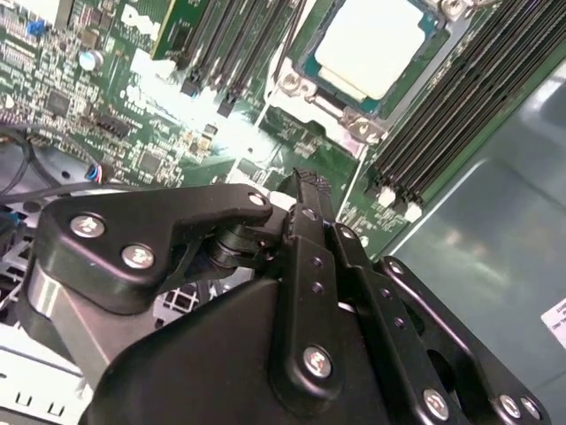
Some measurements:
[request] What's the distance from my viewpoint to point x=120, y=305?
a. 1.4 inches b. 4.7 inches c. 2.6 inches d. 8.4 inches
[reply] c
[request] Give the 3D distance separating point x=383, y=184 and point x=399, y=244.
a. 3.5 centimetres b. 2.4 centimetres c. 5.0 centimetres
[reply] c
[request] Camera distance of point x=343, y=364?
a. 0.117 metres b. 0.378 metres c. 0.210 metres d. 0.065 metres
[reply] d
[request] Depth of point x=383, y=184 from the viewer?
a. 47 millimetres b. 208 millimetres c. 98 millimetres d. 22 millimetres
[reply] b
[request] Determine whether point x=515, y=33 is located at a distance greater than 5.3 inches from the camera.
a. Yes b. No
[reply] a
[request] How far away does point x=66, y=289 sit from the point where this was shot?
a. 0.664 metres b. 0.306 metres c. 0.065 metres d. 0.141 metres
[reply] c
